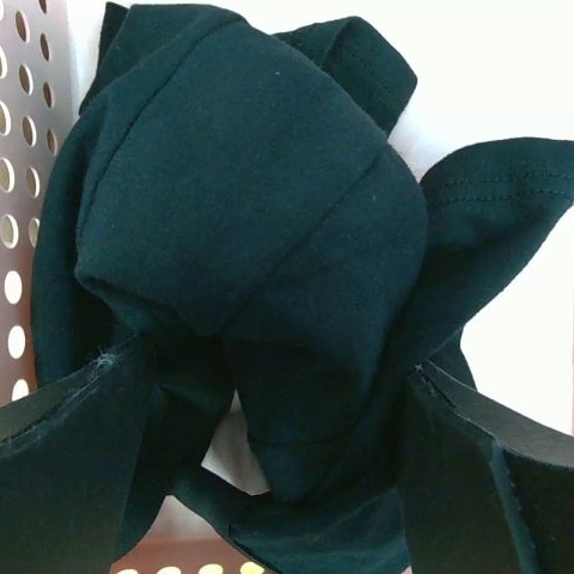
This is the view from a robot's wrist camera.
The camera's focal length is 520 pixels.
[request] How far off is the bunched black underwear near column 263, row 203 from the hand's fingertips? Report lengths in cm. Answer in JSON.
[reply] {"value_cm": 5.6}
